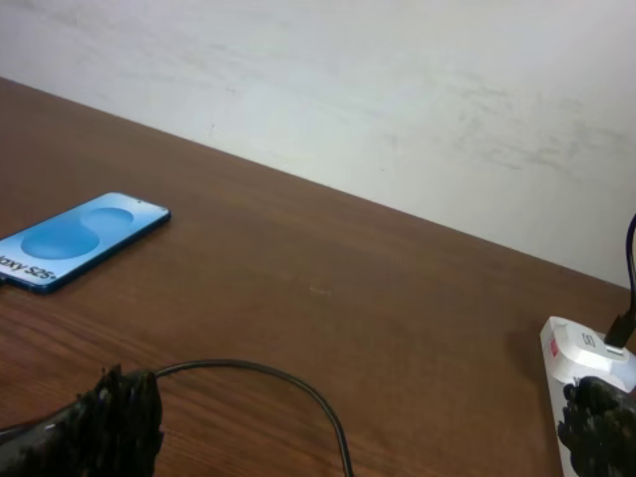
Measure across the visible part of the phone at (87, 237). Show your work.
True size ≈ 15.5 cm
Endpoints: (1, 276), (161, 206)
Size in pixels = sqrt((161 - 1)^2 + (276 - 206)^2) = 175 px
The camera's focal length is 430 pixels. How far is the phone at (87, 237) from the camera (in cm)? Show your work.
Distance = focal length * true size / size in pixels = 430 * 15.5 / 175 = 38.1 cm
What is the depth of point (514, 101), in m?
0.547
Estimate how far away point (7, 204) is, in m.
0.407
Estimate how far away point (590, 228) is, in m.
0.597
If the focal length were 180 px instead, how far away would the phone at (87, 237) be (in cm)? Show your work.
Distance = focal length * true size / size in pixels = 180 * 15.5 / 175 = 15.9 cm
